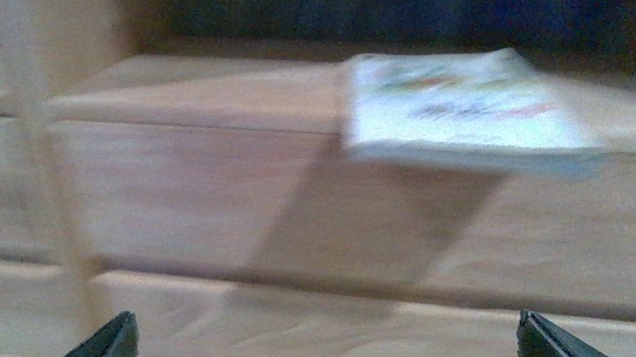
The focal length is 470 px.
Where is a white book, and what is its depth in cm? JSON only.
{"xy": [480, 110], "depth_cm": 31.3}
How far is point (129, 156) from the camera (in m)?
0.380
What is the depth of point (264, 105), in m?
0.358
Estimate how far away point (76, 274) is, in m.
0.464
